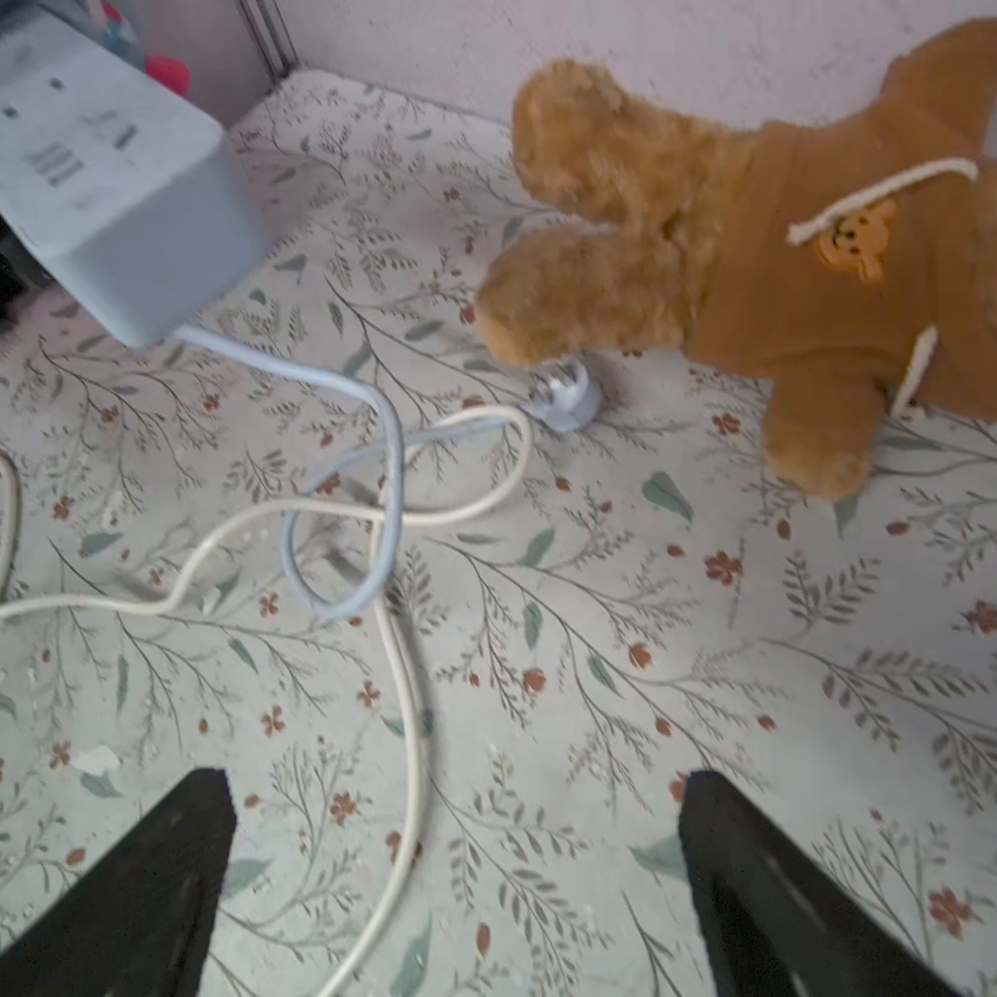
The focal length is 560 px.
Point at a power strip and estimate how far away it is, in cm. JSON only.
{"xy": [110, 174], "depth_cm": 11.4}
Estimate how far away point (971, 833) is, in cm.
22.2
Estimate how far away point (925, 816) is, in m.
0.227
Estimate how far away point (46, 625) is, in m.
0.367
